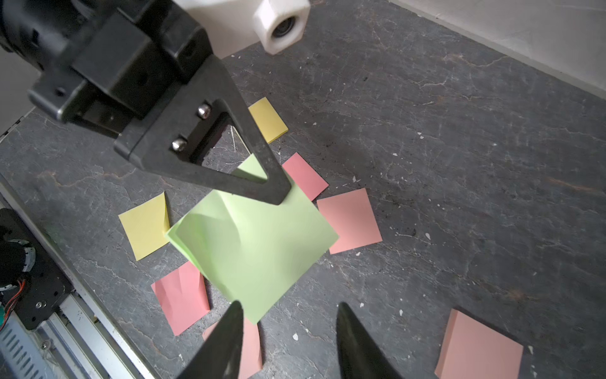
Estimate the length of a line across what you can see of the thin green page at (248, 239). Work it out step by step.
Actual size ≈ 7.6 cm
Opposite edges: (209, 280), (300, 188)
Apparent size = √((300 − 209)² + (280 − 188)²) = 129 px
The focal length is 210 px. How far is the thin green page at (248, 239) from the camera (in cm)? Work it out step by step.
Distance = focal length × actual size ÷ apparent size = 210 × 7.6 ÷ 129 = 12.4 cm
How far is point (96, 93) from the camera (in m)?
0.087
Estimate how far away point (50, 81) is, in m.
0.079
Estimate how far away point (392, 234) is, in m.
0.310
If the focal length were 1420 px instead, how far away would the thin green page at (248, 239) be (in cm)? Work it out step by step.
Distance = focal length × actual size ÷ apparent size = 1420 × 7.6 ÷ 129 = 83.7 cm
